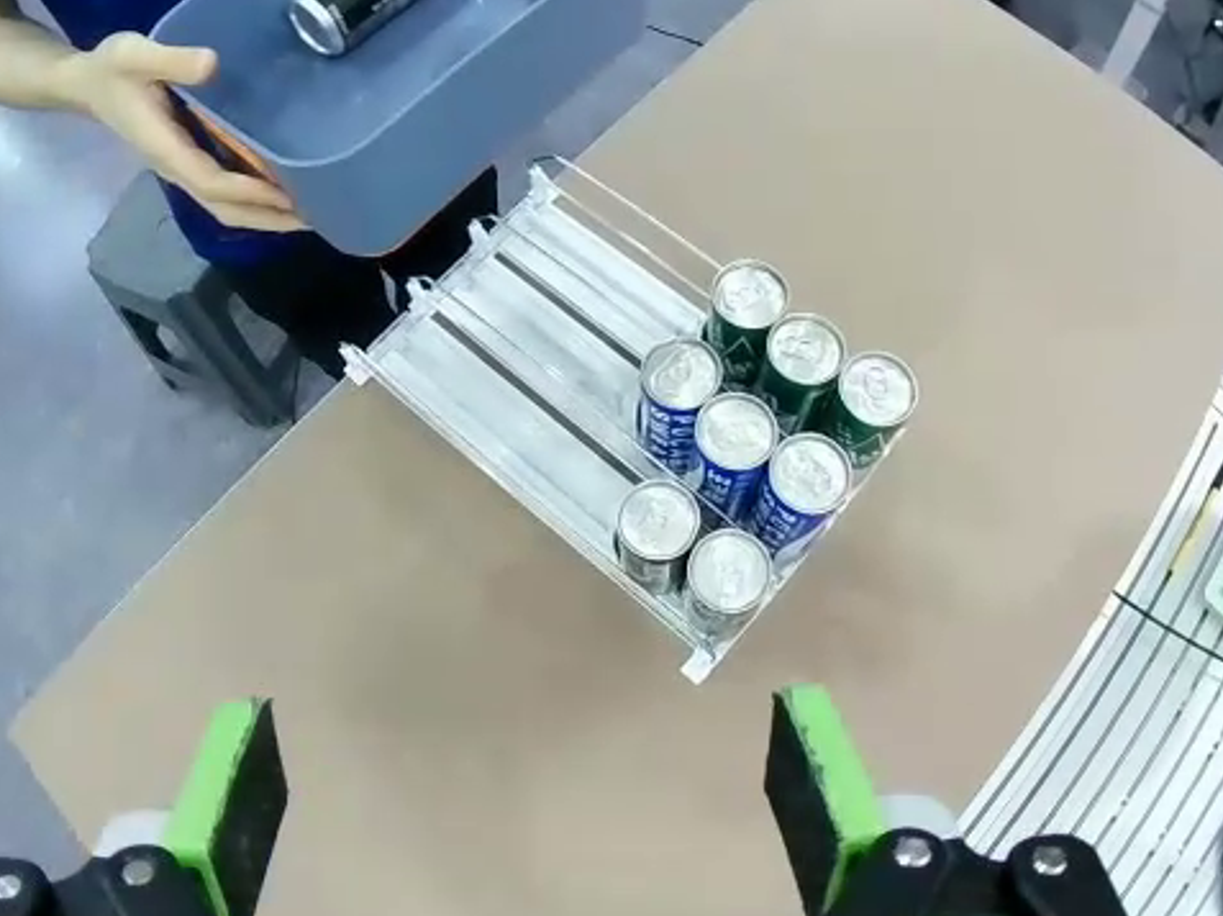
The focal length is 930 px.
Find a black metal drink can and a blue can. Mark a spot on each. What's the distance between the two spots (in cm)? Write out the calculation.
Black metal drink can: at (747, 293), depth ≈ 59.5 cm
Blue can: at (737, 434), depth ≈ 55.8 cm
Offset in the image plane ≈ 9.4 cm
Depth offset = 59.5 - 55.8 = 3.7 cm
Total distance = √(offset in the image plane² + depth offset²) = √(9.4² + 3.7²) = 10.1 cm
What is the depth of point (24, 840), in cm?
145.9
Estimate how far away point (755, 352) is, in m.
0.612
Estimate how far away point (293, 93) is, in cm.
57.1
